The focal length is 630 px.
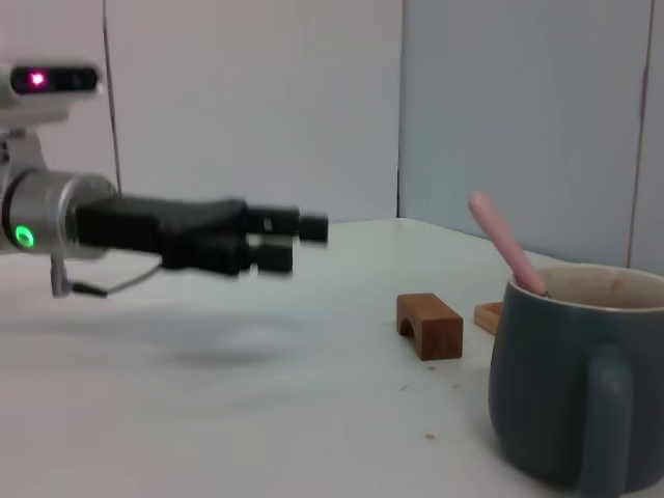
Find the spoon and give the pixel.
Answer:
(506,245)

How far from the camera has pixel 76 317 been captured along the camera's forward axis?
51.8 centimetres

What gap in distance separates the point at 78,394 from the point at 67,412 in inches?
0.92

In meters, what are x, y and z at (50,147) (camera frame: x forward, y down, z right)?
(0.766, -0.124, -0.348)

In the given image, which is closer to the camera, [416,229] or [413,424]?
[413,424]

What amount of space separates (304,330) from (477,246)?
37.4 centimetres

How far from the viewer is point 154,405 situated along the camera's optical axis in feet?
1.21

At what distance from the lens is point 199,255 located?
38.7 cm

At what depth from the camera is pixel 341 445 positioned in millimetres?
325

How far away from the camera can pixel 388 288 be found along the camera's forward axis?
0.61 meters

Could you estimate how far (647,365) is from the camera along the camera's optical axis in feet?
0.86

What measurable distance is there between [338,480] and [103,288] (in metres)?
0.37

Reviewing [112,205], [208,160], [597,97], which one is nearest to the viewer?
[112,205]

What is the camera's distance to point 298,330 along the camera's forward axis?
0.49 meters

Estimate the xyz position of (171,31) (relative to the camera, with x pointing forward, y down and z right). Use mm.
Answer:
(788, -272, -208)

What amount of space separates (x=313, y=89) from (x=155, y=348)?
0.52 meters

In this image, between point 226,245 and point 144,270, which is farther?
point 144,270

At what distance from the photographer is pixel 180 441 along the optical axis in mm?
329
